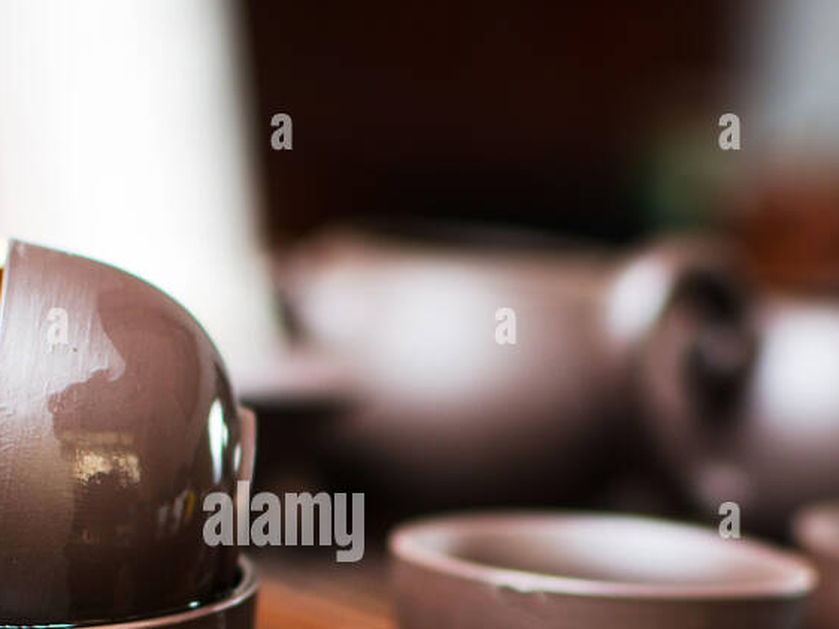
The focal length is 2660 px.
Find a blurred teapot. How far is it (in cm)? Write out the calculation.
Location: (476, 359)
Edge pixels: (302, 335), (690, 315)
Size in the image = √((690 - 302)² + (335 - 315)²) = 389 px
True size ≈ 8.2 cm
Distance from the camera = focal length × true size / size in the image = 2660 × 8.2 / 389 = 56.1 cm
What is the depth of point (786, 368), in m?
0.546
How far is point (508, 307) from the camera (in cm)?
56.2
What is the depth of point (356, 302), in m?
0.582
